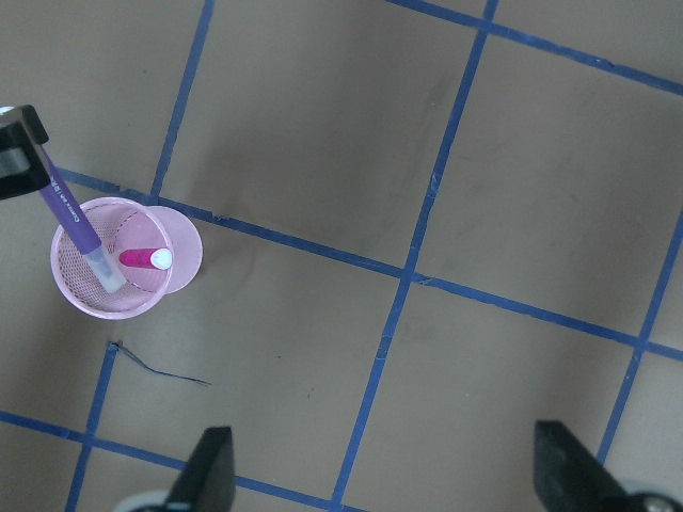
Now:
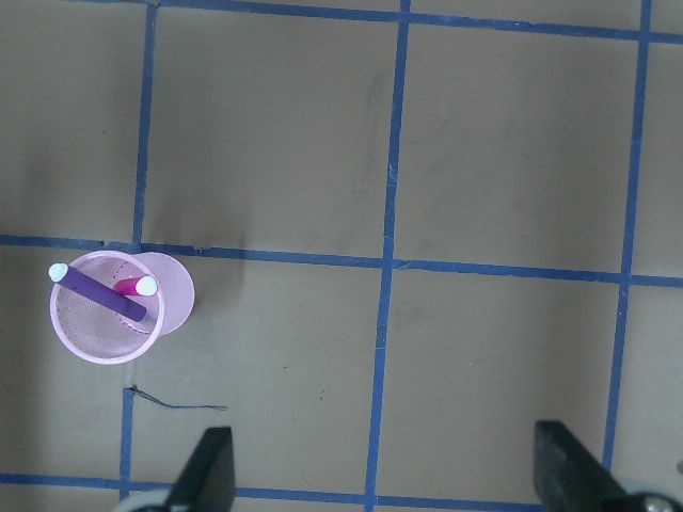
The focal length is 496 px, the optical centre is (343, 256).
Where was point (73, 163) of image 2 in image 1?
[105, 97]
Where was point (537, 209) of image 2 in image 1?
[571, 254]
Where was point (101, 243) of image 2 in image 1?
[117, 188]
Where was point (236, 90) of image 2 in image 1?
[293, 60]
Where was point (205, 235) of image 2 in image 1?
[227, 203]
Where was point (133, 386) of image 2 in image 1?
[119, 342]
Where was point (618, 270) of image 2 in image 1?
[637, 334]
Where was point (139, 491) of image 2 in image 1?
[103, 449]
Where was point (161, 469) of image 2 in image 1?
[129, 431]
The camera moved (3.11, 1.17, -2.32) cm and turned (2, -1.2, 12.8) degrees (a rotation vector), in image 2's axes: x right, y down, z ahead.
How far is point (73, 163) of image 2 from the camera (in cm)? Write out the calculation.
Same point in image 1: (105, 97)
Lens distortion: small
Without the rotation = (105, 97) rotated by (-2, 1.2, -12.8) degrees = (93, 171)
Parallax in x = 93 - 73 = 20 px
Pixels from centre = 93 - 343 = -250 px
Depth = (focal length · move right - pixels from centre · move ahead) / parallax = (496 · 3.11 - (-250) · (-2.32)) / 20 = (1542.56 - 580) / 20 = 962.56 / 20 = 48.1 cm
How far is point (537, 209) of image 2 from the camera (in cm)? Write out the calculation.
Same point in image 1: (571, 254)
Lens distortion: small
Without the rotation = (571, 254) rotated by (-2, 1.2, -12.8) degrees = (579, 219)
Parallax in x = 579 - 537 = 42 px
Pixels from centre = 579 - 343 = 236 px
Depth = (focal length · move right - pixels from centre · move ahead) / parallax = (496 · 3.11 - 236 · (-2.32)) / 42 = (1542.56 - (-547.52)) / 42 = 2090.08 / 42 = 49.8 cm
